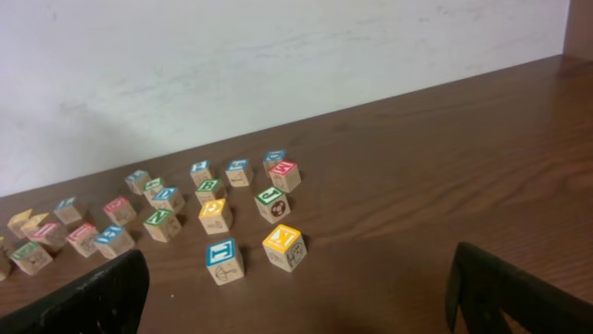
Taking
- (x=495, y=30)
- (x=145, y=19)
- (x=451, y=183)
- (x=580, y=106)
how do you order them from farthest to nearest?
(x=495, y=30), (x=145, y=19), (x=580, y=106), (x=451, y=183)

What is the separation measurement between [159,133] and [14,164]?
320 millimetres

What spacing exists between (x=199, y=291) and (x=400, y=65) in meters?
0.532

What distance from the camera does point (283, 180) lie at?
40.7 centimetres

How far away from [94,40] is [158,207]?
333 mm

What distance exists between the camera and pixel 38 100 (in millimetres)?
565

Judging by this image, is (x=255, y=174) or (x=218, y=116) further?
(x=218, y=116)

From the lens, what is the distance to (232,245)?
30.8 centimetres

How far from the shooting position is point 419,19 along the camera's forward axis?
0.554 m

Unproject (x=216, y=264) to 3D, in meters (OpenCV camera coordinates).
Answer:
(-0.076, 0.097, 0.293)

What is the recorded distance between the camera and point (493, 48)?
0.593 metres

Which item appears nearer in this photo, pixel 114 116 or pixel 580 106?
pixel 580 106

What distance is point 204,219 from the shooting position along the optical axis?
36.9cm

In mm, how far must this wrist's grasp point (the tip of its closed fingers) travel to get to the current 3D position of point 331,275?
209

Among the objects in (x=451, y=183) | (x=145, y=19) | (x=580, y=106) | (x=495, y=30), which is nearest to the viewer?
(x=451, y=183)

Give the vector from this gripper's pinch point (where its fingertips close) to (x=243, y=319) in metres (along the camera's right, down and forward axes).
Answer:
(-0.045, 0.104, 0.176)

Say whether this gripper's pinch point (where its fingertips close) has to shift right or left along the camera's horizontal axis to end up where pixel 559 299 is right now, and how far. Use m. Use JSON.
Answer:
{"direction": "right", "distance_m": 0.055}

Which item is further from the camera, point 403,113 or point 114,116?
point 114,116

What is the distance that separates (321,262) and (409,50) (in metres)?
0.466

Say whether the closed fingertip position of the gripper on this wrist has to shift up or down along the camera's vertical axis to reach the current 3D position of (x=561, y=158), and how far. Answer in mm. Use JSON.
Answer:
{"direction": "up", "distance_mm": 44}

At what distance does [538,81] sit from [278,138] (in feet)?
1.552

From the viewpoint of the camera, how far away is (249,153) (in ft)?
1.803

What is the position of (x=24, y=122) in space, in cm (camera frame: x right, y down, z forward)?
(-52.8, -8.4, 58.4)

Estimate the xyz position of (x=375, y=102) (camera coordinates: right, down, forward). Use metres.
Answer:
(0.166, -0.128, 0.608)

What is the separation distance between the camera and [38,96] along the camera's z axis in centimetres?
56.1

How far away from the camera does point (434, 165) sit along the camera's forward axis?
0.392m

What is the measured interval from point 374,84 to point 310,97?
13.2 cm
